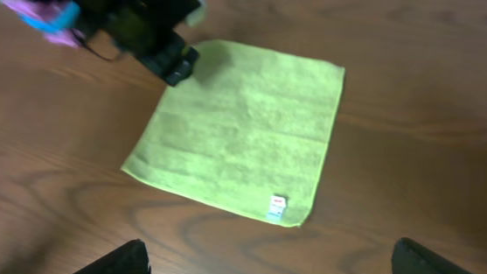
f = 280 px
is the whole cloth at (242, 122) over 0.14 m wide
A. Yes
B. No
A
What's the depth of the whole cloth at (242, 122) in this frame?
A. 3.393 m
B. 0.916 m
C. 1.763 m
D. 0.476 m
D
